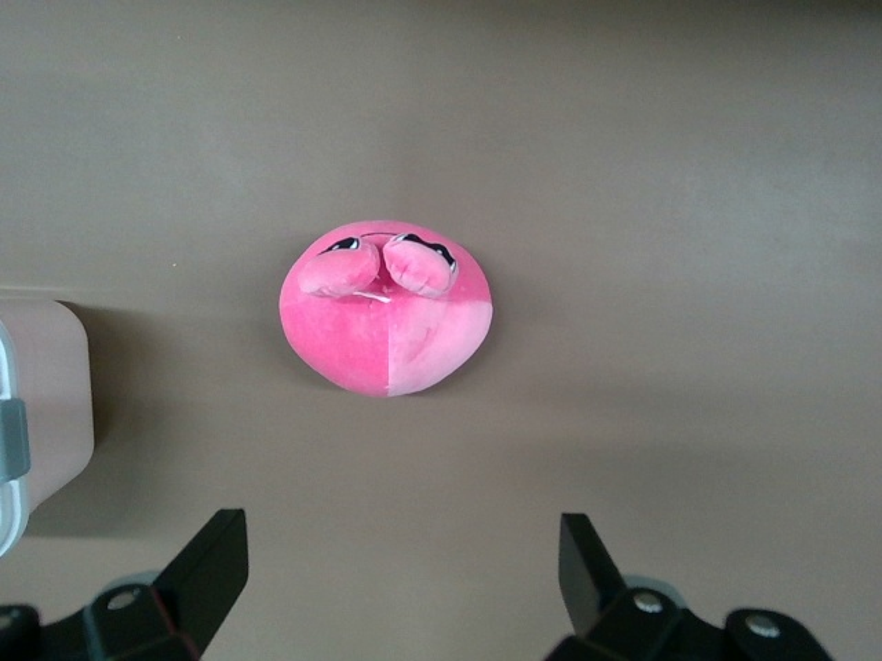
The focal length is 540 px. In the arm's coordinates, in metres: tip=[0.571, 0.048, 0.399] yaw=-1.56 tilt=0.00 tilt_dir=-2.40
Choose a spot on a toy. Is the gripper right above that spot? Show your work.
Toy: pixel (387, 309)
Where the gripper would land: (428, 362)
Error right in the picture ≈ -0.030 m
Error up in the picture ≈ 0.047 m
Picture right, in the arm's axes = (cos(yaw), sin(yaw)) = (cos(-1.56), sin(-1.56)) = (0.011, -1.000)
Picture up, in the arm's axes = (-sin(yaw), cos(yaw)) = (1.000, 0.011)
Move = error right × picture right + error up × picture up = -0.030 × (0.011, -1.000) + 0.047 × (1.000, 0.011) = (0.047, 0.031) m
Goal = tip + move = (0.571, 0.048) + (0.047, 0.031) = (0.618, 0.079) m
Distance to move = √(0.047² + 0.031²) = 0.056 m
Lined up (within 0.02 m)? 0.056 ≥ 0.02, so no
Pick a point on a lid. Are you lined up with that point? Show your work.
Lid: pixel (14, 423)
Where the gripper would land: (428, 362)
Error right in the picture ≈ -0.295 m
Error up in the picture ≈ -0.028 m
Picture right, in the arm's axes = (cos(yaw), sin(yaw)) = (cos(-1.56), sin(-1.56)) = (0.011, -1.000)
Picture up, in the arm's axes = (-sin(yaw), cos(yaw)) = (1.000, 0.011)
Move = error right × picture right + error up × picture up = -0.295 × (0.011, -1.000) + (-0.028) × (1.000, 0.011) = (-0.031, 0.295) m
Goal = tip + move = (0.571, 0.048) + (-0.031, 0.295) = (0.540, 0.343) m
Distance to move = √((-0.031)² + 0.295²) = 0.297 m
Lined up (within 0.02 m)? 0.297 ≥ 0.02, so no
